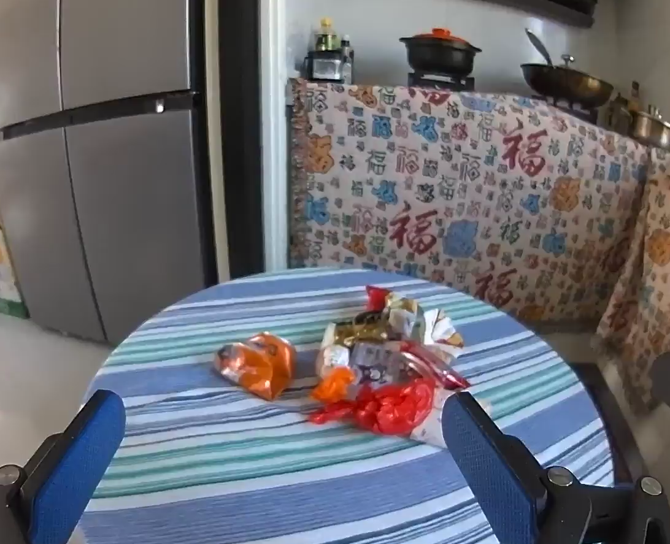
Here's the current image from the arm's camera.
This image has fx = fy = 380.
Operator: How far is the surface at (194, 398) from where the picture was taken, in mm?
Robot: roughly 400 mm
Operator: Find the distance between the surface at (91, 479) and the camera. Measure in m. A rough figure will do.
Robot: roughly 0.07 m
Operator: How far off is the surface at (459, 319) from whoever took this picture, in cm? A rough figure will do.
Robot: roughly 61 cm
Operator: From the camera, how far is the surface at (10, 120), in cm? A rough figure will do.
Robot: roughly 89 cm
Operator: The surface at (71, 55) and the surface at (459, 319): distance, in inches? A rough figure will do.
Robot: roughly 49 in
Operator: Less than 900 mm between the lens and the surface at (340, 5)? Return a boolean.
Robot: false
